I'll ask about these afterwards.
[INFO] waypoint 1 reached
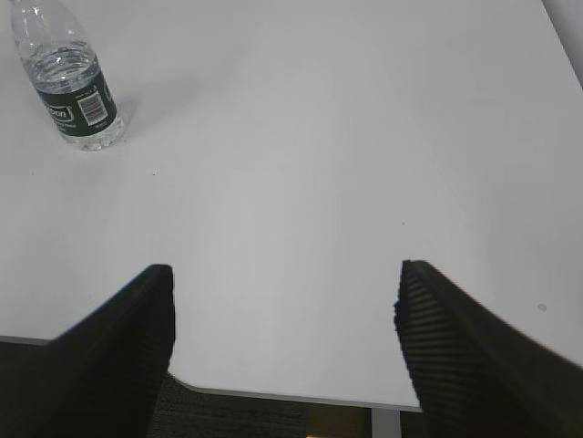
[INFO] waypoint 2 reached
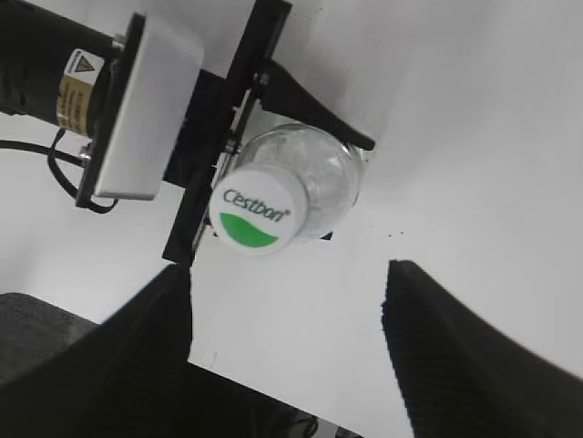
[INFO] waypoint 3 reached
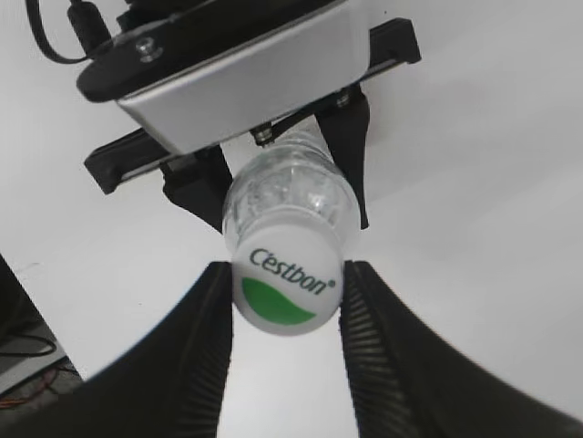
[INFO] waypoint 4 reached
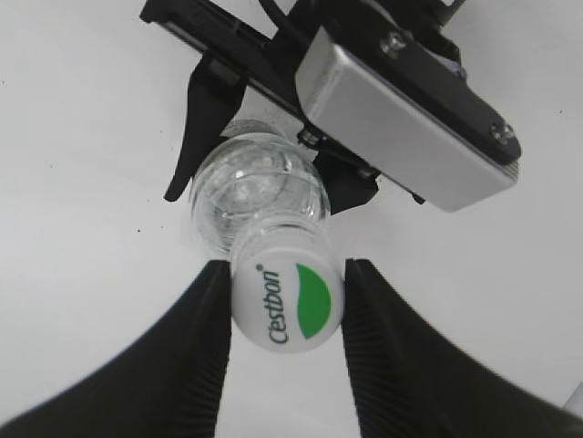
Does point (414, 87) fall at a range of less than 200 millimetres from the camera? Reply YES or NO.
YES
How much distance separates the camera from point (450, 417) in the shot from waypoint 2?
79 millimetres
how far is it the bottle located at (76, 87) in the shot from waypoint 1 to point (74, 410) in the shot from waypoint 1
369 millimetres
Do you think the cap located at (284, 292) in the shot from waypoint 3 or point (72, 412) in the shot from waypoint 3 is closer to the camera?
point (72, 412) in the shot from waypoint 3
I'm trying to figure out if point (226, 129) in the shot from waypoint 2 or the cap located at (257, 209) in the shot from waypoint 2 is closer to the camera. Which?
the cap located at (257, 209) in the shot from waypoint 2
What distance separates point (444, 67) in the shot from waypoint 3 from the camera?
268 millimetres
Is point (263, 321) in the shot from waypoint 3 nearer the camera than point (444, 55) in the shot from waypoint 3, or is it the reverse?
point (263, 321) in the shot from waypoint 3
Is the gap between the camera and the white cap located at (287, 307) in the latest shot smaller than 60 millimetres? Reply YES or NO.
NO
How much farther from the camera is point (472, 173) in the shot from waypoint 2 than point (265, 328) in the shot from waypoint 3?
175 millimetres
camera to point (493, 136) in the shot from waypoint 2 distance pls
288 millimetres
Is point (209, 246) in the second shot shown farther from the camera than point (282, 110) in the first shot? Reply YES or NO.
NO
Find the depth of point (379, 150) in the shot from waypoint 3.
280 millimetres
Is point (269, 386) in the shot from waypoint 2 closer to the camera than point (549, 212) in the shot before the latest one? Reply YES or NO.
NO
